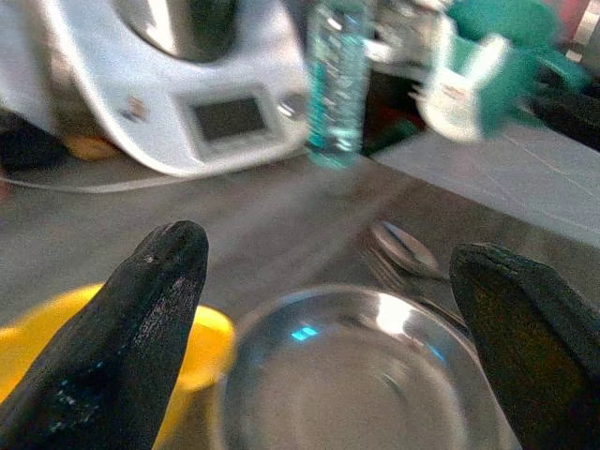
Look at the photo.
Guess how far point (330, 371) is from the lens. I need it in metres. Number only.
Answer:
0.247
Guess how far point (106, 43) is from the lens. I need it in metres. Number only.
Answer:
0.419
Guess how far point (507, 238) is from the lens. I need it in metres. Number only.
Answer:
0.389
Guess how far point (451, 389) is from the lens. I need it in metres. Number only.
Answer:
0.236
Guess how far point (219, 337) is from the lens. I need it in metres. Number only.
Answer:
0.213
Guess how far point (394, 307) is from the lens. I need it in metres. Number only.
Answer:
0.266
